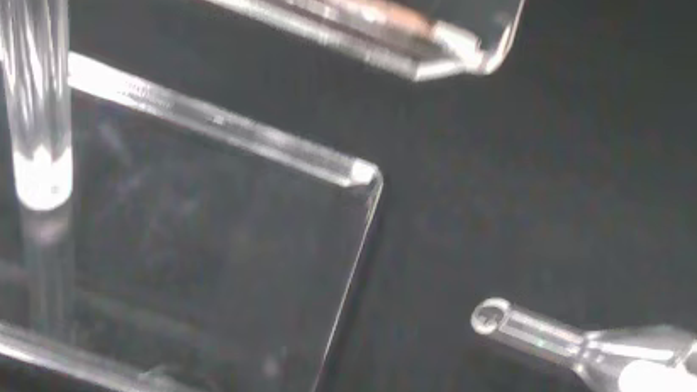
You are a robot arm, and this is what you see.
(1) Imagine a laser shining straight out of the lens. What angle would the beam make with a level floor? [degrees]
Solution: ~61°
